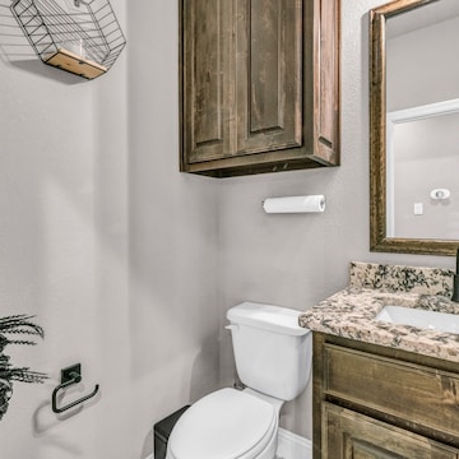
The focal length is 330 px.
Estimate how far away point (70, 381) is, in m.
1.191
